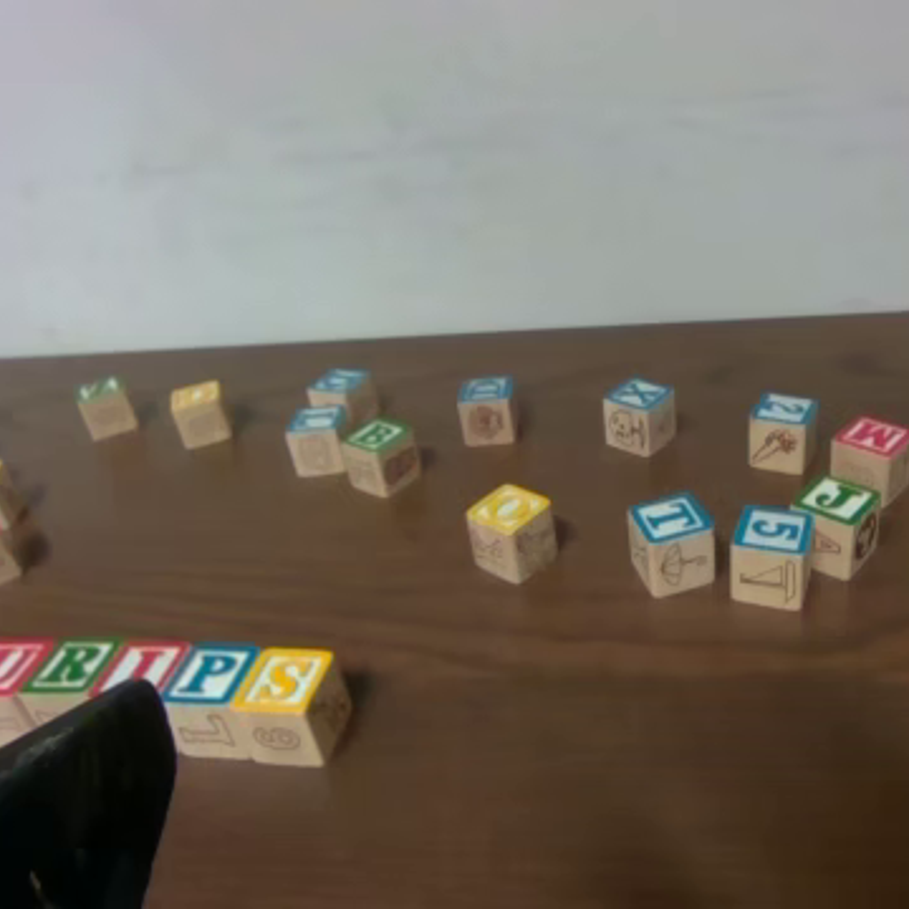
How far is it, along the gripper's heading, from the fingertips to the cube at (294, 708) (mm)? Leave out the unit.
151

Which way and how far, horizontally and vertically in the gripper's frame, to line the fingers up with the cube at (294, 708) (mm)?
left: 98; down: 130

